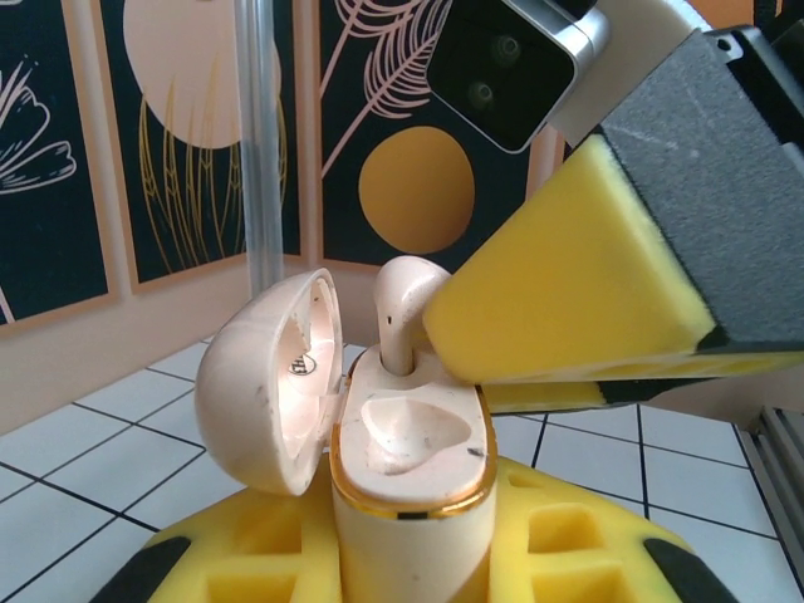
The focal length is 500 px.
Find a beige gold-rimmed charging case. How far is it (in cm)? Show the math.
Pixel: (406, 430)
Endpoints: (235, 477), (483, 405)
Size in pixels = sqrt((483 - 235)**2 + (477 - 405)**2) = 258 px
Real size ~ 3.6 cm
Depth = focal length * real size / size in pixels = 500 * 3.6 / 258 = 7.0 cm
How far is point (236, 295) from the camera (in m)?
0.803
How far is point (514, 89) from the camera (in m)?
0.147
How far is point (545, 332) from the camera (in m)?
0.075
